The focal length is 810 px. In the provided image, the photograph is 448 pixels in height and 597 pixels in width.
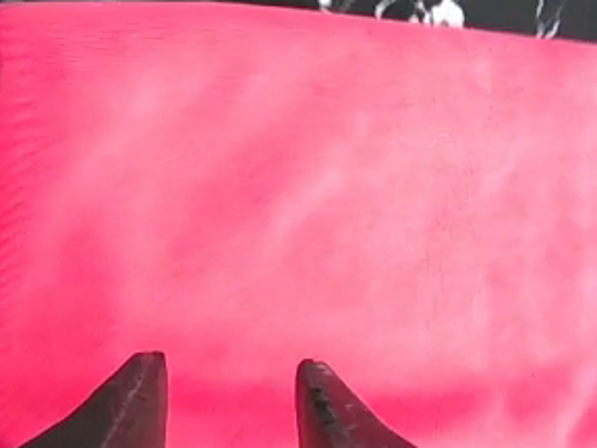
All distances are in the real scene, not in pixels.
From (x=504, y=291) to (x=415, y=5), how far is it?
0.325ft

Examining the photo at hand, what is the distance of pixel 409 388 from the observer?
260 millimetres

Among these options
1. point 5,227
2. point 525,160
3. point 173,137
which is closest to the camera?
point 5,227

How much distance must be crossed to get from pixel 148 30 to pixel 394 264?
4.05 inches

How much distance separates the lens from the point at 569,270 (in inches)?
11.29

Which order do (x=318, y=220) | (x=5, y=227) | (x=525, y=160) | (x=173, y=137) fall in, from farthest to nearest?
(x=525, y=160) → (x=318, y=220) → (x=173, y=137) → (x=5, y=227)

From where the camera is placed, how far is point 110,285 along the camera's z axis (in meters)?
0.214

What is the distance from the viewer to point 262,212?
9.34 inches

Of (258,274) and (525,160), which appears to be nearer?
(258,274)

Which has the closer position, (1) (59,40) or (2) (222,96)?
(1) (59,40)

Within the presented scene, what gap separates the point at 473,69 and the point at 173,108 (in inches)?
3.99

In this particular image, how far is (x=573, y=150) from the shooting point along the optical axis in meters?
0.284

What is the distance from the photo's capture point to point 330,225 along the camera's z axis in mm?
247

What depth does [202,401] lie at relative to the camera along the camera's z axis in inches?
9.02

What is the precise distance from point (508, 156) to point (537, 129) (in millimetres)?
15

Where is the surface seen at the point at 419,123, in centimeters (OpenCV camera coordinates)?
(3.8, -3.1, 26.0)

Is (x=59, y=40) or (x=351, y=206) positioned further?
(x=351, y=206)

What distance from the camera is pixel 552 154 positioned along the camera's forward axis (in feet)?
0.922

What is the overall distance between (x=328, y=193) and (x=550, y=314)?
0.095 meters

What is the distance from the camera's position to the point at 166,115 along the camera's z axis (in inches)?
8.77

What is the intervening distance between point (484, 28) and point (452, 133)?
0.151 feet

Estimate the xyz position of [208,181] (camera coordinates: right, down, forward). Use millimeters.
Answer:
(-26, -12, 230)

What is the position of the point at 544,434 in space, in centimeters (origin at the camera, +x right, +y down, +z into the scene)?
(8.5, 7.3, 28.1)
